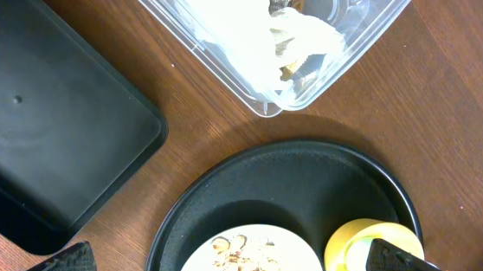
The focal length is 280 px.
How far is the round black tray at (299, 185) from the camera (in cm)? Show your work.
Real size ≈ 30.6 cm
Opposite edges: (152, 247), (394, 178)
Apparent size = √((394 − 152)² + (247 − 178)²) = 252 px
Distance from the camera = focal length × real size / apparent size = 280 × 30.6 / 252 = 34.0 cm
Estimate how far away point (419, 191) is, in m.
0.385
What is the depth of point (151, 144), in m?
0.309
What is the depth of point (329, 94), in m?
0.342
